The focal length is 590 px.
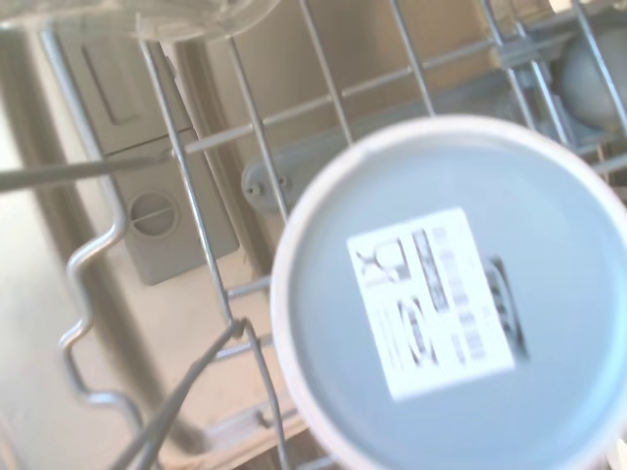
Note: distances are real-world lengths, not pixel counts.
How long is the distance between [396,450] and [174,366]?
374mm

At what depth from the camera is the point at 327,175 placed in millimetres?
124

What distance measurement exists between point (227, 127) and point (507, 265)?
0.397 meters

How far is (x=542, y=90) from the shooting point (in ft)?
0.732

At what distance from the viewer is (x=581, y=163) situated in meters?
0.118

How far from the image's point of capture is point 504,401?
11.9 centimetres

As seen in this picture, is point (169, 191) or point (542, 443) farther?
point (169, 191)

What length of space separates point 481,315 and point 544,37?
152 millimetres

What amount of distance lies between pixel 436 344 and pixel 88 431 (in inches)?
15.51

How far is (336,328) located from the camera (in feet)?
0.404

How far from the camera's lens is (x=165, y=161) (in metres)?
0.439

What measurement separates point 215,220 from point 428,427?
1.179 ft

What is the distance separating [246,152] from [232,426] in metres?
0.225

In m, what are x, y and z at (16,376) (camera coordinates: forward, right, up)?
(0.428, -0.221, -0.100)

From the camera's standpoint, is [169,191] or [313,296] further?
[169,191]

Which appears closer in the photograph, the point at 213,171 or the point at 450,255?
the point at 450,255

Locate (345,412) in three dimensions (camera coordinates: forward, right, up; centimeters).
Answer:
(12.0, 0.5, -3.5)

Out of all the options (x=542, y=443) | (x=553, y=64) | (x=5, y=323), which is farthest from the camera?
(x=5, y=323)

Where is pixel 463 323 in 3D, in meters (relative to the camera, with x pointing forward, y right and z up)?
(0.122, 0.029, -0.018)

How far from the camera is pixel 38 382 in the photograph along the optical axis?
16.98 inches

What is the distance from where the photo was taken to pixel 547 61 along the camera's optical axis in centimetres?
23.3

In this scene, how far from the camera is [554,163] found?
119 millimetres

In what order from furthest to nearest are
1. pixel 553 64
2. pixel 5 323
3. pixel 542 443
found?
pixel 5 323 → pixel 553 64 → pixel 542 443
